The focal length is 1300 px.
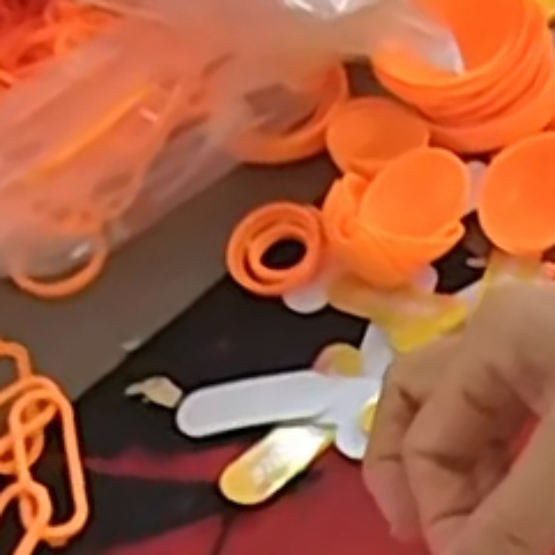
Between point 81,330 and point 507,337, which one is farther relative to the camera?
point 81,330

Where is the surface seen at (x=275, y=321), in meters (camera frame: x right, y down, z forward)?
(-0.001, 0.015, 0.453)

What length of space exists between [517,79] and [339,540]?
0.578ft

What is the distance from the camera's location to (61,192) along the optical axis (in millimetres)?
477

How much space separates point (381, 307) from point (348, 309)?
0.011 meters

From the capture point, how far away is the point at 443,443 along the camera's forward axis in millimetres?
325

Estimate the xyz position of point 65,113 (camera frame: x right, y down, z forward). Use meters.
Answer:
(-0.078, -0.061, 0.492)

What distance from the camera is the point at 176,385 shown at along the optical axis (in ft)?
1.446

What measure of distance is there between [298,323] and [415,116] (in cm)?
9.3

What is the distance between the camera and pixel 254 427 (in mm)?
427

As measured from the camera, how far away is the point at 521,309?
0.315 meters

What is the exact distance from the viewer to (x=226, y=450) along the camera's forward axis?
42.4 cm

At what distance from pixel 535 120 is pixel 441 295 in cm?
7.8

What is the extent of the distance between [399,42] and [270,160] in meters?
0.079

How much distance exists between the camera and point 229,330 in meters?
0.453

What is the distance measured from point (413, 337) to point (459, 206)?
5.0 cm

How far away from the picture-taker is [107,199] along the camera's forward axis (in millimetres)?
477

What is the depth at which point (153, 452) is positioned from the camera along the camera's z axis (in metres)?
0.429

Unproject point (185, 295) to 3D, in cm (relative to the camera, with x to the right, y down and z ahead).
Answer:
(-3.4, 0.7, 48.6)
